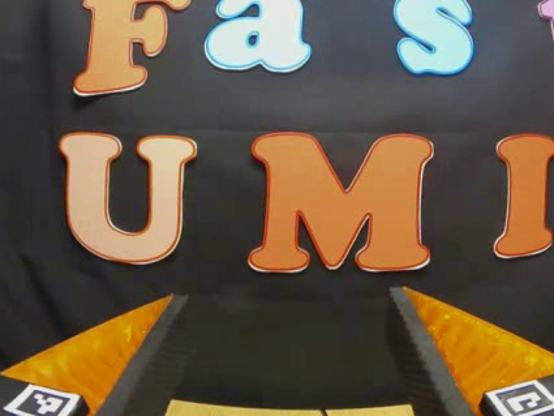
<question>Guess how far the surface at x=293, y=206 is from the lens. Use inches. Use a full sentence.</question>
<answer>The camera is separated from the surface at x=293, y=206 by 31.9 inches.</answer>
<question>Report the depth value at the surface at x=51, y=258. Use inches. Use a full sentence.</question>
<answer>The depth of the surface at x=51, y=258 is 33.7 inches.</answer>
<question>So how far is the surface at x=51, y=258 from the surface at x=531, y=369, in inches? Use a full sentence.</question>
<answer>The straight-line distance between the surface at x=51, y=258 and the surface at x=531, y=369 is 37.8 inches.</answer>
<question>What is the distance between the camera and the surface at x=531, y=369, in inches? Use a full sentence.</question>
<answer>The picture puts the surface at x=531, y=369 at a depth of 3.6 inches.</answer>
